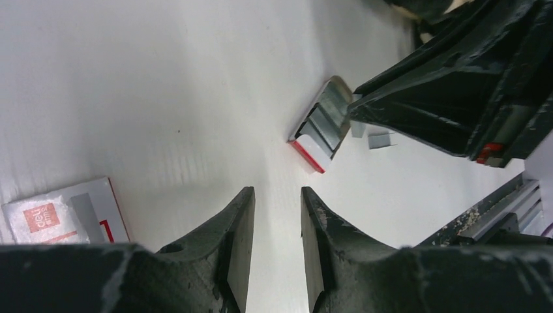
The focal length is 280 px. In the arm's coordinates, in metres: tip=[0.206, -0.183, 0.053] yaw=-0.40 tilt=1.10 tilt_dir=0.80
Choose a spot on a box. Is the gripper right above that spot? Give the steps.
Box: at (72, 215)
Where the gripper would land: (236, 191)
Offset right in the picture ≈ -0.088 m
Offset up in the picture ≈ -0.009 m
Picture right, in the arm's axes = (cos(yaw), sin(yaw)) = (cos(-0.40), sin(-0.40)) = (0.921, -0.389)
Picture up, in the arm's axes = (-sin(yaw), cos(yaw)) = (0.389, 0.921)
Move = offset right · picture right + offset up · picture up = -0.088 · (0.921, -0.389) + (-0.009) · (0.389, 0.921) = (-0.085, 0.026) m
New position = tip + move = (0.206, -0.183) + (-0.085, 0.026) = (0.121, -0.157) m
Length of the move = √((-0.085)² + 0.026²) = 0.089 m
Lined up (within 0.02 m)? 0.089 ≥ 0.02, so no
